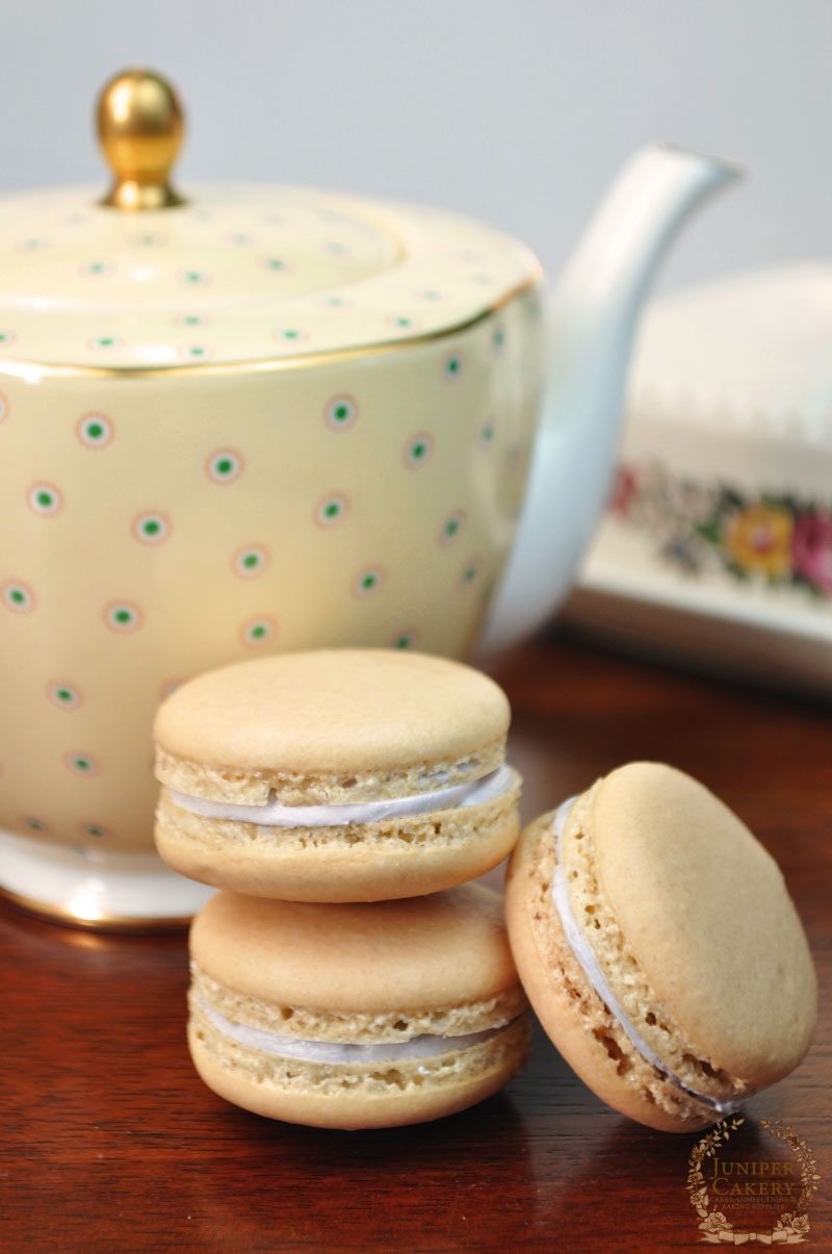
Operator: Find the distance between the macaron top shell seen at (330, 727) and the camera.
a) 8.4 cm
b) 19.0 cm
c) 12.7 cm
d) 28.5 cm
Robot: d)
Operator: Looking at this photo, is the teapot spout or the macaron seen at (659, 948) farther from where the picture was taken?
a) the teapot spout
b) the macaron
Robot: a)
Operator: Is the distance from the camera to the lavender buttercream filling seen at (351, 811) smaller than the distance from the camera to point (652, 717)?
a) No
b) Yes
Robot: b)
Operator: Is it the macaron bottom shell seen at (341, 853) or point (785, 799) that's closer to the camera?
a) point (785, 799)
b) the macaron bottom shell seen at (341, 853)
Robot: b)
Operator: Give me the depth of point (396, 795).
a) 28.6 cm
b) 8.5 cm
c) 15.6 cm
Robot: a)
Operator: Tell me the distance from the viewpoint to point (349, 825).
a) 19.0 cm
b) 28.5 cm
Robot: b)
